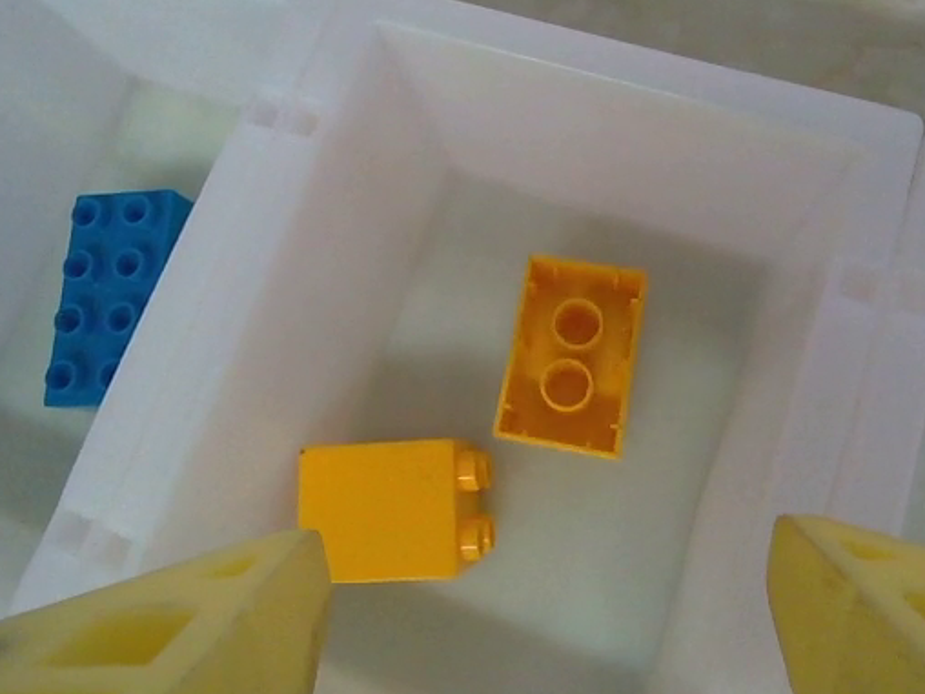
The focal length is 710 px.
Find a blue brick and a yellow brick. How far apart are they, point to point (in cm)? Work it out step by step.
Blue brick: at (124, 232), depth ~ 20.8 cm
Yellow brick: at (396, 512), depth ~ 16.6 cm
Difference in the image plane ~ 11.2 cm
Depth difference = 20.8 - 16.6 = 4.2 cm
Distance = sqrt(difference in the image plane**2 + depth difference**2) = sqrt(11.2**2 + 4.2**2) = 12.0 cm
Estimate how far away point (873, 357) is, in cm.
12.1
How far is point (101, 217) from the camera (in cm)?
20.6
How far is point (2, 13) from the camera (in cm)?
19.4
